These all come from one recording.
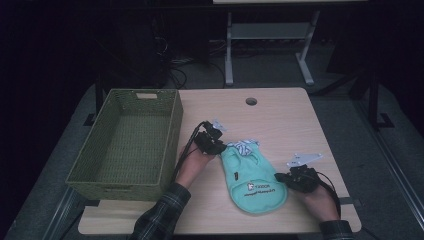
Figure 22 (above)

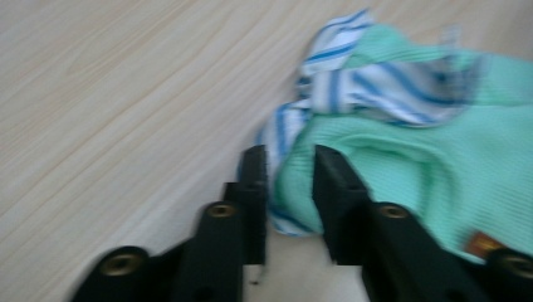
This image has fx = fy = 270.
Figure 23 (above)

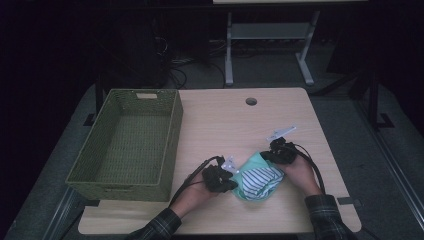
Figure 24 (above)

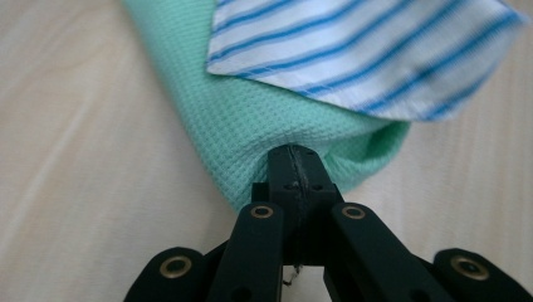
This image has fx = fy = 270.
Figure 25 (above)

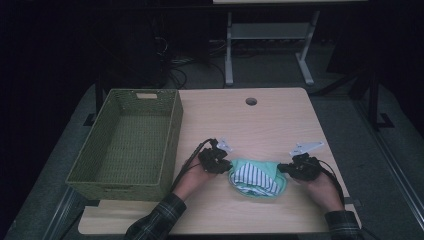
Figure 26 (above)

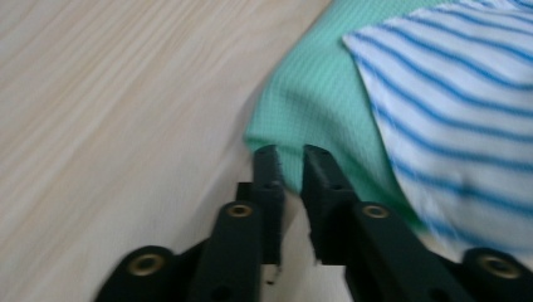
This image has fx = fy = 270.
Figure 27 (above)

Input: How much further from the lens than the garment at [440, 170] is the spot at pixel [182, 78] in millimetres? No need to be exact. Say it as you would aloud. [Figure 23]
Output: Thirty-two millimetres
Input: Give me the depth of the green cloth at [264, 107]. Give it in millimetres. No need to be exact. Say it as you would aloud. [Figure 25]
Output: Ninety-four millimetres
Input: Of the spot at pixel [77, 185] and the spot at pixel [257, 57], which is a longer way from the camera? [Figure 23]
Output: The spot at pixel [257, 57]
